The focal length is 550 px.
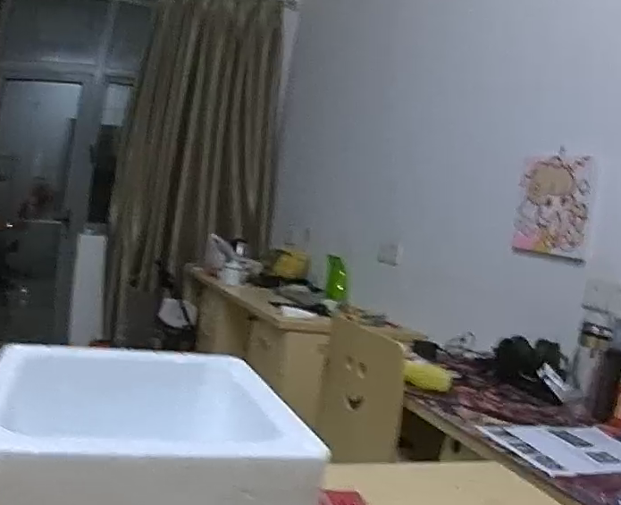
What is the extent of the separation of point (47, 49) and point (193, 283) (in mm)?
2032

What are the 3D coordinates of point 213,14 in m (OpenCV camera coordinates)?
(-0.651, -1.754, 3.680)

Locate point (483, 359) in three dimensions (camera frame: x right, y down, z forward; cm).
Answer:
(48.3, 28.0, 145.6)

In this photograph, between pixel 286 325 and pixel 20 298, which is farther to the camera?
pixel 20 298

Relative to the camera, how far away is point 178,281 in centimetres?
360.2

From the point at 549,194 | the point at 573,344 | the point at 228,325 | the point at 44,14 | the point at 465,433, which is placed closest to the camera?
the point at 465,433

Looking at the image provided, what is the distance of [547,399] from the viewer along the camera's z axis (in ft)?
3.915

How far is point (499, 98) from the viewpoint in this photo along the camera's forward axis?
5.911ft

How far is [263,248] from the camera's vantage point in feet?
12.549

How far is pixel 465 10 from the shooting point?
80.24 inches

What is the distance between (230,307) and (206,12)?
2342 millimetres

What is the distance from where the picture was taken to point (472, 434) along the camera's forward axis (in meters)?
0.850

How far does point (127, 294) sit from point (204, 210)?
2.766 feet

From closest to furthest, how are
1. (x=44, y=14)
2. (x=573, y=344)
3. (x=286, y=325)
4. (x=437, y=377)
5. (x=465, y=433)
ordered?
1. (x=465, y=433)
2. (x=437, y=377)
3. (x=573, y=344)
4. (x=286, y=325)
5. (x=44, y=14)

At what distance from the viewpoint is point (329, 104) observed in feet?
10.428

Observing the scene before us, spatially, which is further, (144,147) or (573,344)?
(144,147)

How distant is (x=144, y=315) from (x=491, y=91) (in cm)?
226.3

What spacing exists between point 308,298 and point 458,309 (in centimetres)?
77.6

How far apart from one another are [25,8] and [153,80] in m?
1.153

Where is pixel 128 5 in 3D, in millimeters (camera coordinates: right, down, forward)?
(-1254, -1885, 3608)

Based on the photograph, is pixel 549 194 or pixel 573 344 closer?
pixel 573 344

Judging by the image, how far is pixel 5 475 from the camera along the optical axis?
7.36 inches

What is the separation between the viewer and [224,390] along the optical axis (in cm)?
36.8
